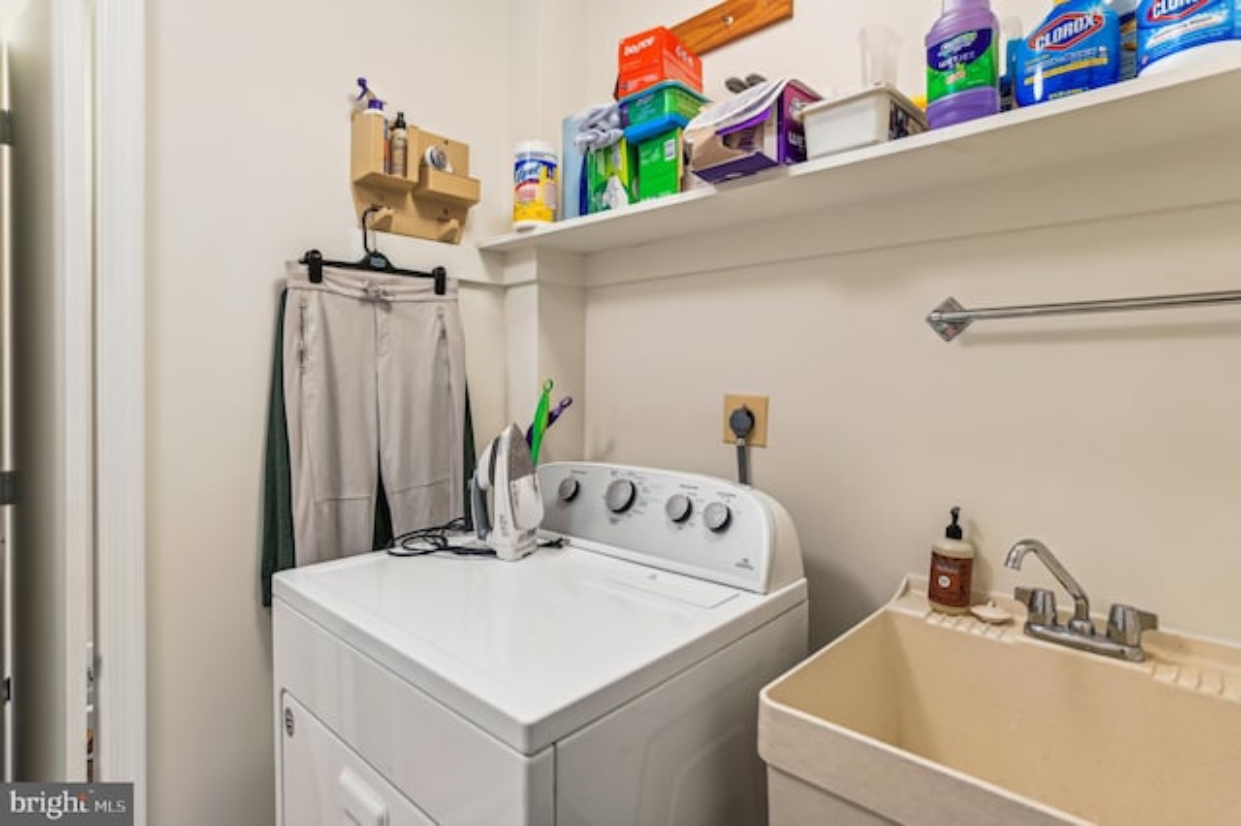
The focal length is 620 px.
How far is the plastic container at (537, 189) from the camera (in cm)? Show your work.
Edge pixels: (536, 139), (534, 227)
True size ~ 20.8 cm
Apparent size = sqrt((536 - 534)**2 + (227 - 139)**2) = 88 px
Distance from the camera = focal length * true size / apparent size = 620 * 20.8 / 88 = 146.5 cm
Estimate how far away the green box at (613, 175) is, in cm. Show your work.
Edge pixels: (623, 136), (588, 214)
True size ~ 18.6 cm
Apparent size = sqrt((623 - 588)**2 + (214 - 136)**2) = 85 px
Distance from the camera = focal length * true size / apparent size = 620 * 18.6 / 85 = 135.7 cm
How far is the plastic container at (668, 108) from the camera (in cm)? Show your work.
Edge pixels: (620, 126), (706, 99)
True size ~ 18.5 cm
Apparent size = sqrt((706 - 620)**2 + (126 - 99)**2) = 90 px
Distance from the camera = focal length * true size / apparent size = 620 * 18.5 / 90 = 127.4 cm
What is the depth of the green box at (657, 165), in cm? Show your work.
Edge pixels: (660, 134), (660, 197)
True size ~ 12.9 cm
Apparent size = 197 - 134 = 63 px
Distance from the camera = focal length * true size / apparent size = 620 * 12.9 / 63 = 127.0 cm
